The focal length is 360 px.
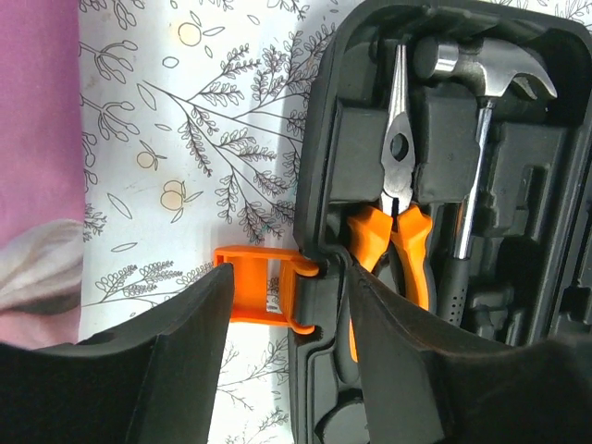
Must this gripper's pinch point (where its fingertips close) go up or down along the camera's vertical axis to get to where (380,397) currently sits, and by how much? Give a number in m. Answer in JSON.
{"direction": "down", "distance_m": 0.027}

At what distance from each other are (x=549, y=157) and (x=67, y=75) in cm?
21.7

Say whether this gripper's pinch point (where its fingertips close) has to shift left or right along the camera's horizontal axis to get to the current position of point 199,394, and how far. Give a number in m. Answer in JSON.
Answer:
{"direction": "left", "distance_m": 0.023}

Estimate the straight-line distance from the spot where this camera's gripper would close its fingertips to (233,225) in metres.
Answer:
0.04

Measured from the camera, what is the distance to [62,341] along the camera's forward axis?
144mm

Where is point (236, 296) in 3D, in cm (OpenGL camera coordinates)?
(-3.0, -3.4, -17.5)

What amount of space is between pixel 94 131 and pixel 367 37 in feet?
0.40

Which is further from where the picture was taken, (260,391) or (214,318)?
(260,391)

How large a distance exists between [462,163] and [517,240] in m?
0.07

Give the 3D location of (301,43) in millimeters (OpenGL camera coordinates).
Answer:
(1, 82, -160)

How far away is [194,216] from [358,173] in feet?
0.25

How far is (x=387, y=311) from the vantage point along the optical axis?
9.4cm

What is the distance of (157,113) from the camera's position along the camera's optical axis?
0.491 ft

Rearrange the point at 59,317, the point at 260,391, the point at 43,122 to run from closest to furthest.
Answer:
the point at 43,122 → the point at 59,317 → the point at 260,391

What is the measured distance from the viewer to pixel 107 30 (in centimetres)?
13.7

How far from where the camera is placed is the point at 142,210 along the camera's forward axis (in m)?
0.16

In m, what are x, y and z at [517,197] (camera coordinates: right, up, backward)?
(0.119, 0.016, -0.194)

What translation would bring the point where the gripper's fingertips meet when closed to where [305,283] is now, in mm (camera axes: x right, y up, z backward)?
(7, -6, -5)

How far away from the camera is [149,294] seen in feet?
0.55

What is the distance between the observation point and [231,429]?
200mm

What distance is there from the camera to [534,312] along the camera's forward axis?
0.20 meters

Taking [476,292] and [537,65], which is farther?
[476,292]

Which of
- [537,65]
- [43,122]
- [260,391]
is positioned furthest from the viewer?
[260,391]

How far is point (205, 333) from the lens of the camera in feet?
0.34

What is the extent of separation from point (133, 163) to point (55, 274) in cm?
5.3

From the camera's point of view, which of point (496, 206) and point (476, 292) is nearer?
point (496, 206)

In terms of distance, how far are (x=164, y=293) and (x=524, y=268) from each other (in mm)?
197
